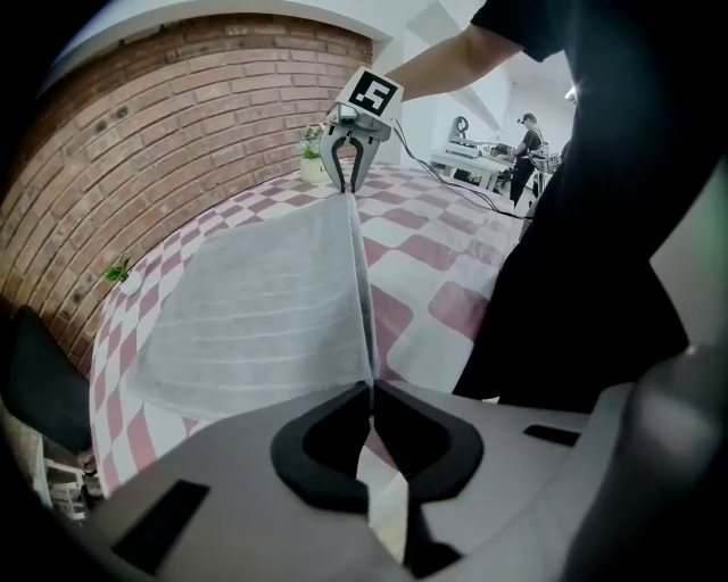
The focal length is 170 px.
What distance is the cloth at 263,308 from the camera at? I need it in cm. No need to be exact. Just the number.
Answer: 18
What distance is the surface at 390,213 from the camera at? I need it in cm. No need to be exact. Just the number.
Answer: 33
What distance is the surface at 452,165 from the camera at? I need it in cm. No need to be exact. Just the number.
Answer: 104
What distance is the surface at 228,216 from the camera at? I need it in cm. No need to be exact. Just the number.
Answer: 38
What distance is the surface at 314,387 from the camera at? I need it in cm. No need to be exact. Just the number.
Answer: 14
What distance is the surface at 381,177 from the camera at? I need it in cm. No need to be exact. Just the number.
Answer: 50
